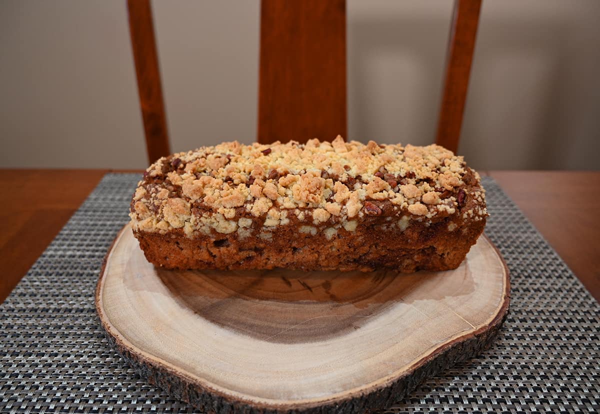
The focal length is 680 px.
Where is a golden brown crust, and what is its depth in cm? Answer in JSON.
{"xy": [308, 206], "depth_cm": 44.3}
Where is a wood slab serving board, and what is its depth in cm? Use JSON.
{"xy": [297, 330], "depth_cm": 42.2}
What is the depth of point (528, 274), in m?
0.513
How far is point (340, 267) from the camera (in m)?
0.471
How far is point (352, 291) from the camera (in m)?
0.456
